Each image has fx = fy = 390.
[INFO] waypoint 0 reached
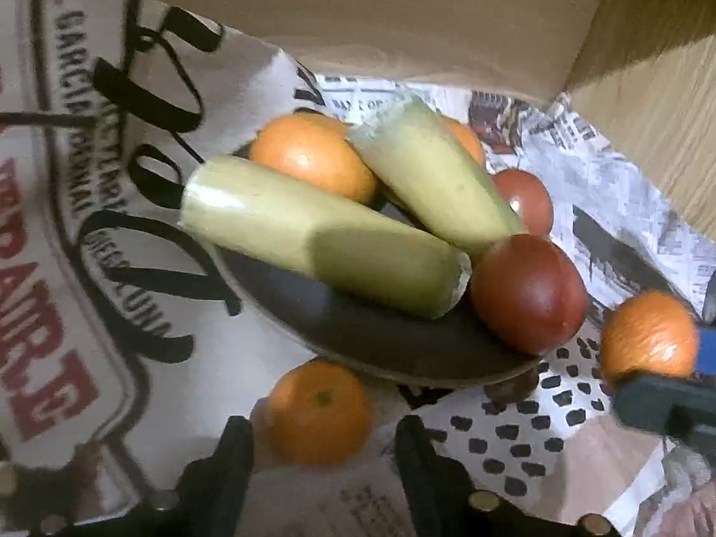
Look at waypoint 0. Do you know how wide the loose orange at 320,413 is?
1.3 inches
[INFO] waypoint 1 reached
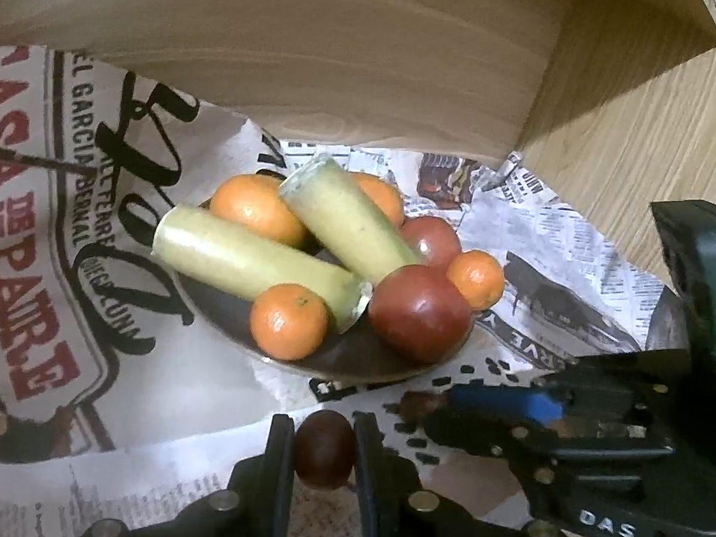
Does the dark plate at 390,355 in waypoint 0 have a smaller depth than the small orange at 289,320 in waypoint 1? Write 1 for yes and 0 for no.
1
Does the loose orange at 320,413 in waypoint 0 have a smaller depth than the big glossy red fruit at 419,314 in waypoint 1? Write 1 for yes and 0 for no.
1
